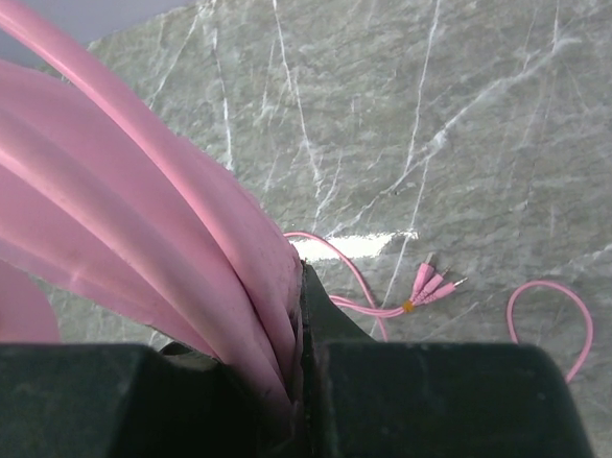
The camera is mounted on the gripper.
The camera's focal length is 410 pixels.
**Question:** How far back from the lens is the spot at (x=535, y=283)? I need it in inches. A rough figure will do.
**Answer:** 15 in.

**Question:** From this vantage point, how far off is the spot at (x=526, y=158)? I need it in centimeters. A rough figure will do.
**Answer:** I'd estimate 39 cm.

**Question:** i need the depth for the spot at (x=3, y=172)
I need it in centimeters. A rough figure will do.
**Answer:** It's roughly 6 cm from the lens.

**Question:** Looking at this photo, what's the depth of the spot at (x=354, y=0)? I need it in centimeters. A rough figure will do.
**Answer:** Approximately 48 cm.

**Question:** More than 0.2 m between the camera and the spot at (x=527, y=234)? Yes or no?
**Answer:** Yes

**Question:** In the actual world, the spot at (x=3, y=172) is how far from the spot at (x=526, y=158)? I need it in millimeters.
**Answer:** ~417 mm

